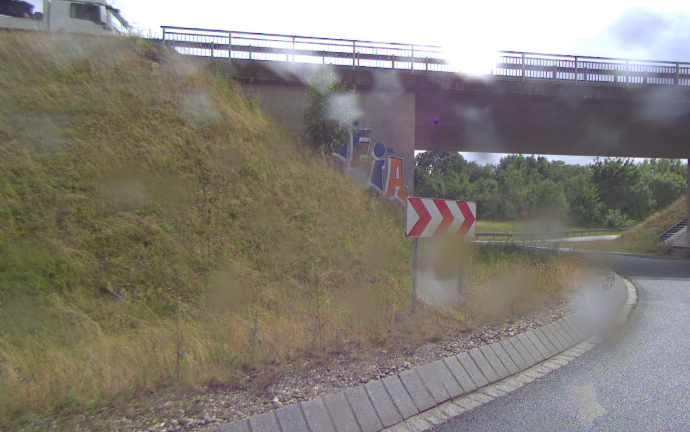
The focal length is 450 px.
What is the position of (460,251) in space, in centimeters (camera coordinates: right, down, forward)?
(345, 100, 1323)

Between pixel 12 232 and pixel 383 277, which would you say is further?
pixel 383 277

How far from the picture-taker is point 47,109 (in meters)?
10.3

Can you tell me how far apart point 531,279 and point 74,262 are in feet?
23.3

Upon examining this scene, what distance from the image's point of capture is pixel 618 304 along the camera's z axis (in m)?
7.38

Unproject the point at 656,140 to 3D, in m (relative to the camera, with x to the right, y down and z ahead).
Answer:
(15.52, -3.60, 21.48)

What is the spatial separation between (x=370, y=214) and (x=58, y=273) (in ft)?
22.5

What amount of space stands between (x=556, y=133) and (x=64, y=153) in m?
19.0

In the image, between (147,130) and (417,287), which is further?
(147,130)

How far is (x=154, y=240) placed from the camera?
23.9ft

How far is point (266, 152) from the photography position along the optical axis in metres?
11.3

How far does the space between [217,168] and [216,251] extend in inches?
109

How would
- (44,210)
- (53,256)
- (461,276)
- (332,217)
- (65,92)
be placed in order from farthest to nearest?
(65,92) > (332,217) > (461,276) > (44,210) > (53,256)

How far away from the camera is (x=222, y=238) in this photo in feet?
24.5

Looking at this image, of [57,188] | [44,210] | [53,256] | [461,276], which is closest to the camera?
[53,256]

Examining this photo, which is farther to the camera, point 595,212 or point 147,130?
point 595,212

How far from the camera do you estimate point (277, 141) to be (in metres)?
12.3

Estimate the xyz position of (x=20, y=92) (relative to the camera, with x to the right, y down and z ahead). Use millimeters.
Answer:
(-7282, -2677, 10789)

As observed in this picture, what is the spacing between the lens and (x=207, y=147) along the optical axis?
10.2m

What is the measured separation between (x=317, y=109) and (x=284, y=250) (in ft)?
22.1

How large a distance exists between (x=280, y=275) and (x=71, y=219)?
10.6ft

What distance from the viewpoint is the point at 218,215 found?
27.6ft

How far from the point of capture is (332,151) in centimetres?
1638
